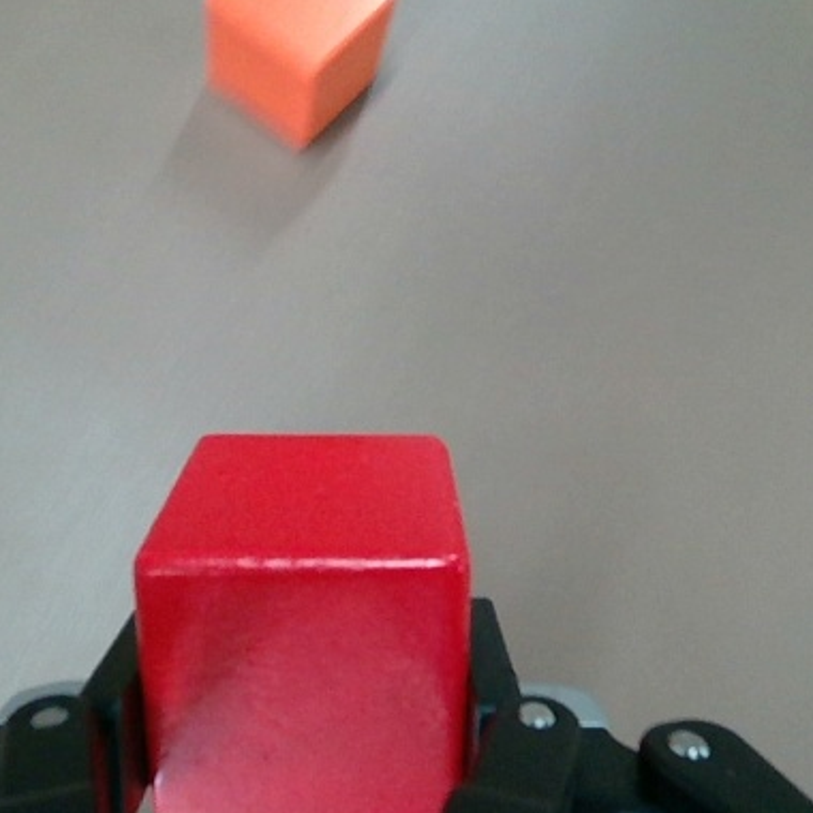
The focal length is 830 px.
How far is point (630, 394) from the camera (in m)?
0.310
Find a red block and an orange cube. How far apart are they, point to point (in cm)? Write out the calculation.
Red block: at (304, 559), depth ≈ 12.1 cm
Orange cube: at (300, 13), depth ≈ 28.8 cm
Gap across the image ≈ 14.4 cm
Depth gap = 28.8 - 12.1 = 16.7 cm
Distance = √(gap across the image² + depth gap²) = √(14.4² + 16.7²) = 22.1 cm
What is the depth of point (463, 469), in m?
0.290
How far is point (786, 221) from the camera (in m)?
0.350
